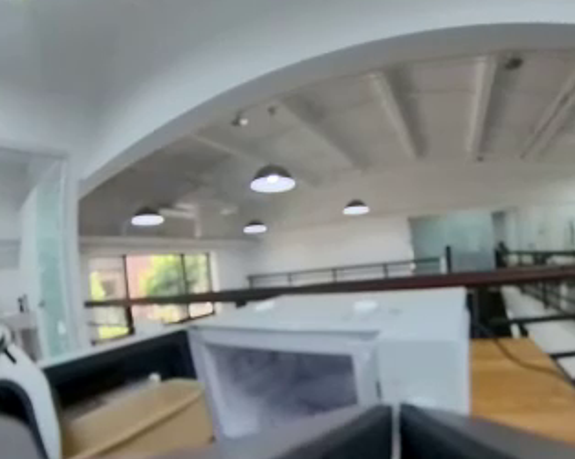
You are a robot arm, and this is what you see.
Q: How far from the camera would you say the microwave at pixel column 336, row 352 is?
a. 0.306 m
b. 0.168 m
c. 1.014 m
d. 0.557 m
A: a
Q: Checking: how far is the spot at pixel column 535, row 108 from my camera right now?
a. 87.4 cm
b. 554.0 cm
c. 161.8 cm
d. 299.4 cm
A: d
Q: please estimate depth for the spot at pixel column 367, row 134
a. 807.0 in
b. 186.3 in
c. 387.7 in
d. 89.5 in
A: b
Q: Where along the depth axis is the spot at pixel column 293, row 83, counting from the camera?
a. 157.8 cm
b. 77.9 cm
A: a
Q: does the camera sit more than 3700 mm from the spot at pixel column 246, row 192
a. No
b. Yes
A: b
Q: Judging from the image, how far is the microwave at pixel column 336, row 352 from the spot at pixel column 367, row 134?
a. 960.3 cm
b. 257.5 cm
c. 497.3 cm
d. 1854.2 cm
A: c
